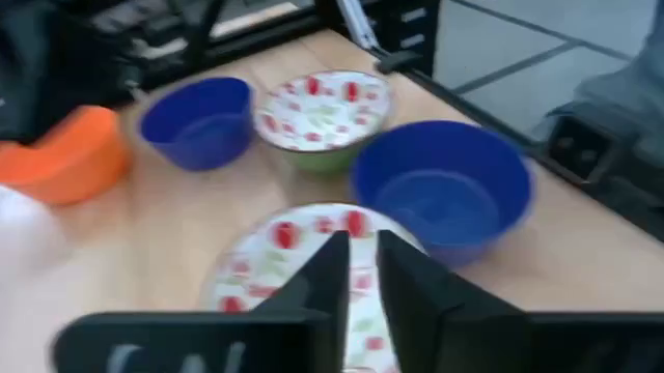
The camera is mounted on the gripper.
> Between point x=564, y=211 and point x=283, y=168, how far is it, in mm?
The straight-line distance between point x=283, y=168 and point x=564, y=211 is 243 mm.
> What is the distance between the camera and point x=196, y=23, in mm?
Measured from the camera, point x=196, y=23 is 459 mm away.
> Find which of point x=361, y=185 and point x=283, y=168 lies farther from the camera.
Of point x=361, y=185 and point x=283, y=168, the camera is farther from point x=283, y=168.
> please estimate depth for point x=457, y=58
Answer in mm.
Point x=457, y=58 lies at roughly 1910 mm from the camera.
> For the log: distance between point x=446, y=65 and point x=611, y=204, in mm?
Going straight from point x=446, y=65 to point x=611, y=204 covers 1850 mm.
